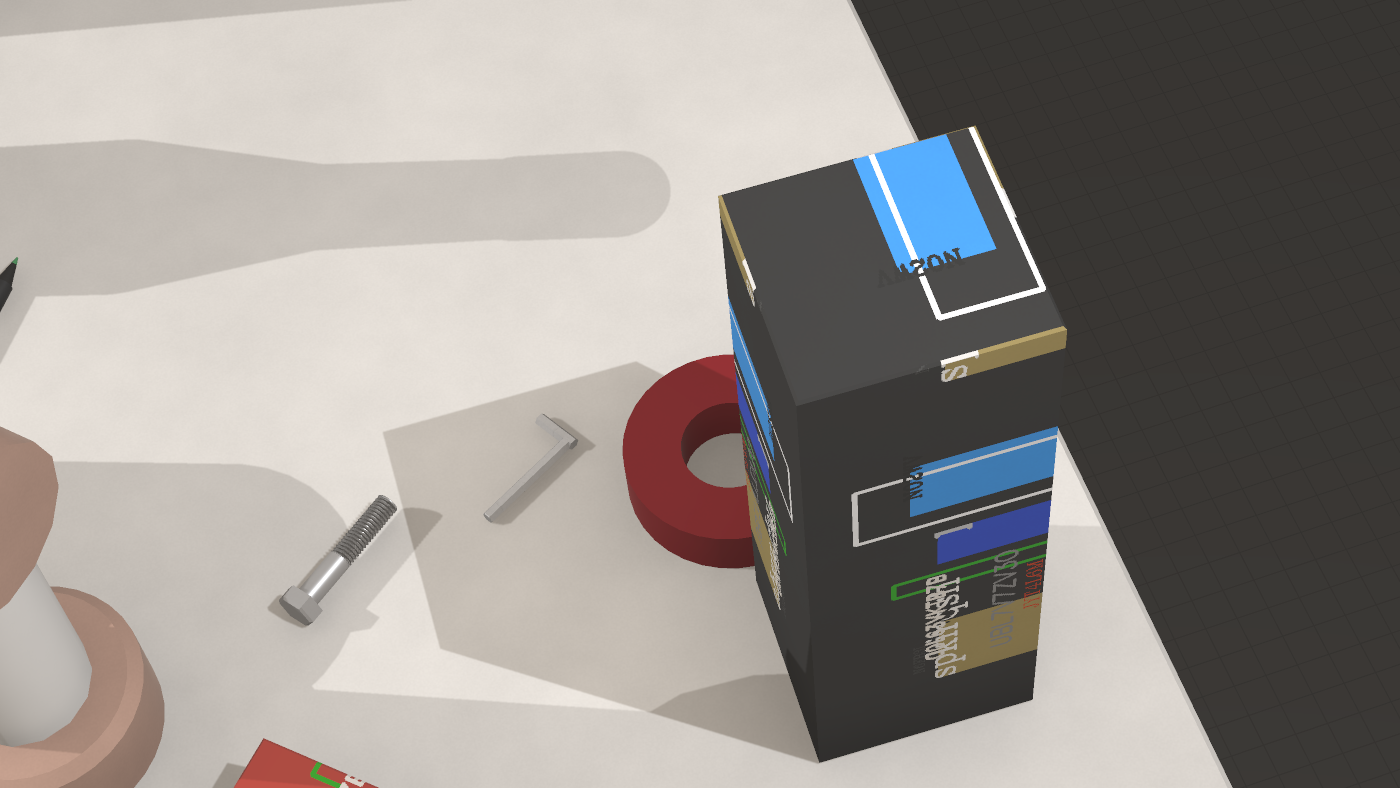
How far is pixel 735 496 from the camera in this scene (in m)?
0.833

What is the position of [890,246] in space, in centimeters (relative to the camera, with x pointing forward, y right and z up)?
(65.3, 4.7, 3.7)

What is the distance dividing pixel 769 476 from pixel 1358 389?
0.985 metres

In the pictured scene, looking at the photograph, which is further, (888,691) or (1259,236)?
(1259,236)

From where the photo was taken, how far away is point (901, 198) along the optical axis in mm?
660

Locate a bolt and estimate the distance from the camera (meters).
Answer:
(336, 563), 0.840 meters

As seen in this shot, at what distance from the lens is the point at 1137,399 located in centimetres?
163.5

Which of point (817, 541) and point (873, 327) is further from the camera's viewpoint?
point (817, 541)

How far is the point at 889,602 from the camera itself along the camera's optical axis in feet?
2.388

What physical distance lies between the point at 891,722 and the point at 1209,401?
2.894 feet

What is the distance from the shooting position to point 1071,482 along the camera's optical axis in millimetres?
850

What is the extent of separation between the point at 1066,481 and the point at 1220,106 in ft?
3.143

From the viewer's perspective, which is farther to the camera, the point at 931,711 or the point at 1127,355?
the point at 1127,355

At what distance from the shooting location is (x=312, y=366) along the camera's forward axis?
2.933 feet

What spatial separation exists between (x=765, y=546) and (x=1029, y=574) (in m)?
0.086

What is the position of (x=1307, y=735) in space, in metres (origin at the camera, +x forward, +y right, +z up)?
(1.506, 0.348, -0.196)

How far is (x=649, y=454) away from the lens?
84.4 cm

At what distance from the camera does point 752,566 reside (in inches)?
33.11
